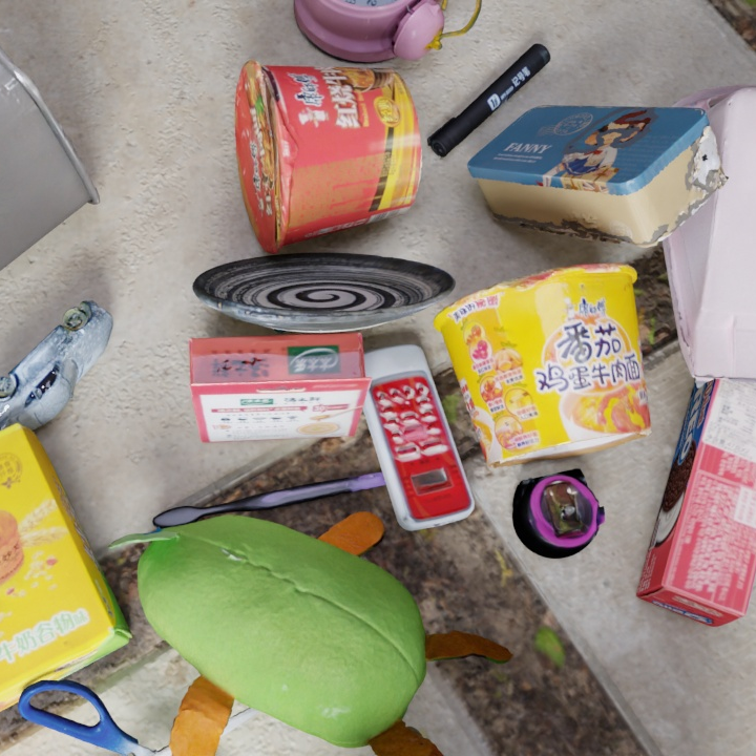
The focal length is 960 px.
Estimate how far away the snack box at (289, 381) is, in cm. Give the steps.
Edges: (190, 389), (369, 382)
Physical size: about 12.0 cm
Size in the image = sqrt((369 - 190)^2 + (389 - 382)^2) = 179 px
Distance from the camera = focal length * physical size / size in the image = 960 * 12.0 / 179 = 64.4 cm
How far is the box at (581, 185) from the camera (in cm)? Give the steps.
Edges: (472, 176), (726, 176)
Physical size: about 18.3 cm
Size in the image = 726 - 472 = 254 px
Distance from the camera = focal length * physical size / size in the image = 960 * 18.3 / 254 = 69.2 cm
